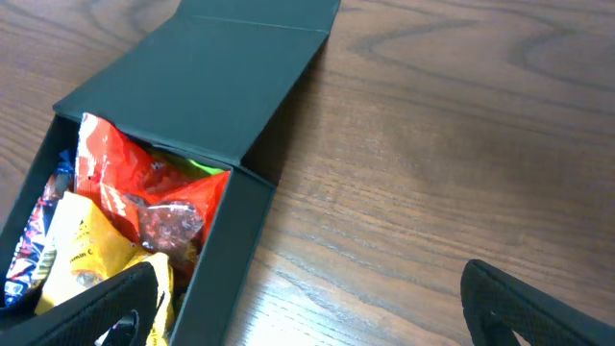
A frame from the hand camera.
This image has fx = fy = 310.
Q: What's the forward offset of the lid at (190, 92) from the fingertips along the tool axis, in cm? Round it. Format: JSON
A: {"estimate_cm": 20}
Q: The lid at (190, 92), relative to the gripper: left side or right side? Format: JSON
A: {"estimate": "left"}
